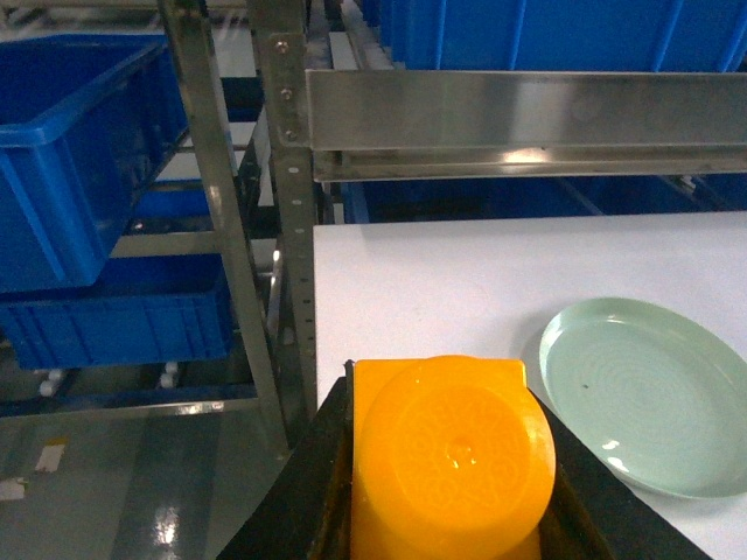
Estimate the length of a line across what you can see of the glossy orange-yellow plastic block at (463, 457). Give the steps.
Actual size: about 3.0 cm
Edges: (353, 457), (554, 457)
Size in the image = 554 - 353 = 201 px
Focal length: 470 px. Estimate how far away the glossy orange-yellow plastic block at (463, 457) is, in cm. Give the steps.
Distance = focal length * actual size / size in the image = 470 * 3.0 / 201 = 7.0 cm
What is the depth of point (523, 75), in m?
0.392
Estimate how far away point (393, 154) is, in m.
0.449
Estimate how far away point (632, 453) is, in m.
0.352
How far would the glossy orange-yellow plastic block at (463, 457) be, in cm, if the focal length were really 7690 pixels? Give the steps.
Distance = focal length * actual size / size in the image = 7690 * 3.0 / 201 = 114.8 cm
